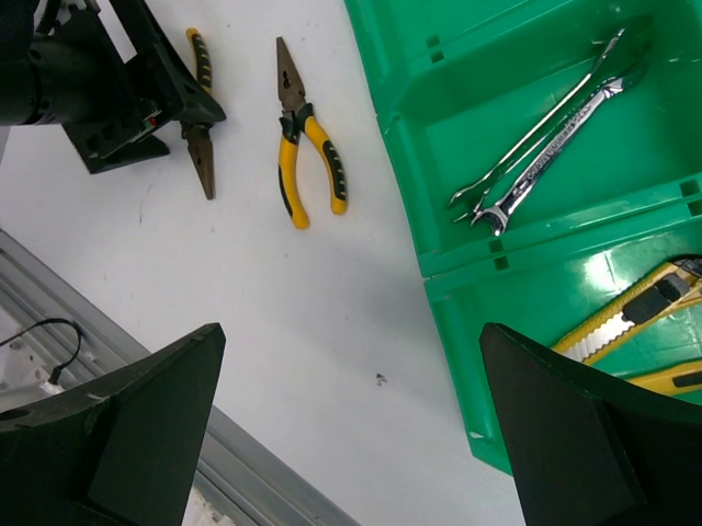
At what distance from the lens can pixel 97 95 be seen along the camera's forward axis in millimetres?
297

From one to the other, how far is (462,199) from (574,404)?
0.722 feet

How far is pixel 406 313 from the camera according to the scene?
1.071 feet

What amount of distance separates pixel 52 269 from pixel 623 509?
588 mm

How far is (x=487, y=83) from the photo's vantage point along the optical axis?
27.2 cm

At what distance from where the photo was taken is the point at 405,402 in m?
0.327

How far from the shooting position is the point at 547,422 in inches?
3.86

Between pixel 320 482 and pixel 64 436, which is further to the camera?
pixel 320 482

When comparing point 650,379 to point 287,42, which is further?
point 287,42

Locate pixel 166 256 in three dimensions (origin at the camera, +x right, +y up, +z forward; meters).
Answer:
(-0.188, 0.009, 0.426)

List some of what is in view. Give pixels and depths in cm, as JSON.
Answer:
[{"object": "green tray", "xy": [408, 164], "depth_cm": 27.8}, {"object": "yellow utility knife", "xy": [631, 318], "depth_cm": 25.9}]

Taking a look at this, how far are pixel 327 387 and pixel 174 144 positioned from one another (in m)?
0.275

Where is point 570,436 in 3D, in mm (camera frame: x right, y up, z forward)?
(44, -35, 88)

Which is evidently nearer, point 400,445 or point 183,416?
point 183,416

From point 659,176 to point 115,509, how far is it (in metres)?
0.306

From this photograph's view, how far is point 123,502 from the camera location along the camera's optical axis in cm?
8.5

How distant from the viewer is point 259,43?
1.241ft

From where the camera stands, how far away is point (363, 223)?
0.340 meters
